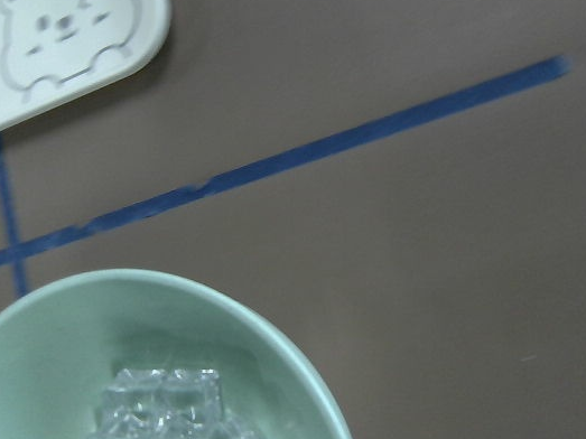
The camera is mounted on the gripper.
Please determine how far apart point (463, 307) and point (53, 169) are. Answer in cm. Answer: roughly 25.3 cm
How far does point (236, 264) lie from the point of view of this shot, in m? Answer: roughly 0.285 m
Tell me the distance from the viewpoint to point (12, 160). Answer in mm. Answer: roughly 335 mm
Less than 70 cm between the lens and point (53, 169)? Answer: yes
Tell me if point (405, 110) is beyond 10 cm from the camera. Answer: yes
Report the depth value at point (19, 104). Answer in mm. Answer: roughly 331 mm
